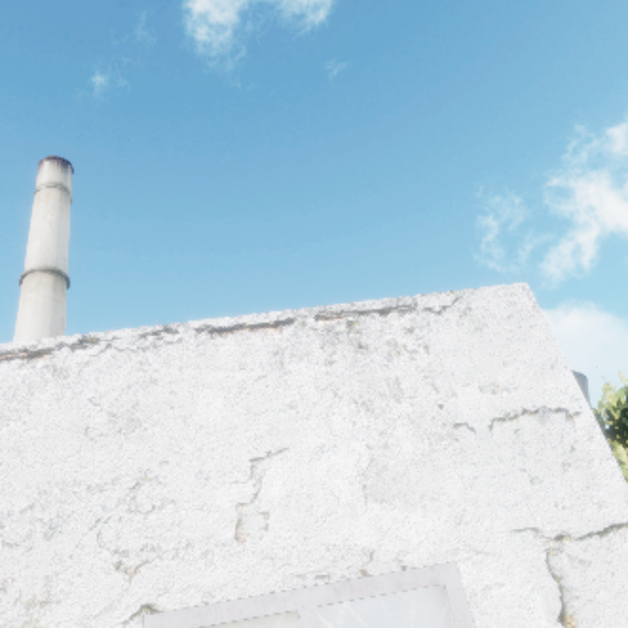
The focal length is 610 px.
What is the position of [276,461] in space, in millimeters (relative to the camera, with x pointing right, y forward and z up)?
(-376, 5908, -1408)

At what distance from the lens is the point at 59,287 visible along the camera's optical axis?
98.9 feet

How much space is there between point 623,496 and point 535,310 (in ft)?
6.92

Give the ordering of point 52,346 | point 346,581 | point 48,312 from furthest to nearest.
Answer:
point 48,312 → point 52,346 → point 346,581

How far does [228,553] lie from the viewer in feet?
17.8

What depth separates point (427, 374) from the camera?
6.55 metres

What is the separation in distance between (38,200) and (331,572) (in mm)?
32626

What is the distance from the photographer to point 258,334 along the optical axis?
6659mm

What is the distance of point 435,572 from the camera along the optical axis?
5528 millimetres

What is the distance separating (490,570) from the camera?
5.54m

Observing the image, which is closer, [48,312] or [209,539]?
[209,539]

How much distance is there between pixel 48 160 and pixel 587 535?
117ft

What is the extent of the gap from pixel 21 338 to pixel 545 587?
1075 inches

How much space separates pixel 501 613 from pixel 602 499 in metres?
1.49

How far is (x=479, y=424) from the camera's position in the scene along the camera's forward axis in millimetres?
6289

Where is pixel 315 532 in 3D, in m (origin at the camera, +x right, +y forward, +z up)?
(0.00, 5.59, -1.94)

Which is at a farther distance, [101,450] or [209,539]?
[101,450]

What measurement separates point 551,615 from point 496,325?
2868 mm

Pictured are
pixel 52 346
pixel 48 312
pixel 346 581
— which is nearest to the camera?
pixel 346 581

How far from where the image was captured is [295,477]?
5.84 m

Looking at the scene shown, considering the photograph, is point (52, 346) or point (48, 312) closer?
point (52, 346)

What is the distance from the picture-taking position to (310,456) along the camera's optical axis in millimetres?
5964

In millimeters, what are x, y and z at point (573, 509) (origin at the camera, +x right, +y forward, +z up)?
(2391, 5894, -1798)
